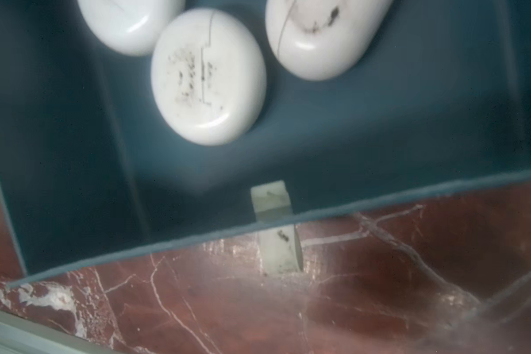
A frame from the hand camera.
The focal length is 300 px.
Question: Before I do anything, I need to know how wide the round-looking white earphone case @ column 209, row 75 is. Answer in a sentence.
Answer: That'd be about 5.0 cm.

Question: Tell me the distance from the viewpoint to the round-looking white earphone case @ column 209, row 75. Answer in a sentence.
Answer: I'd estimate 12.0 cm.

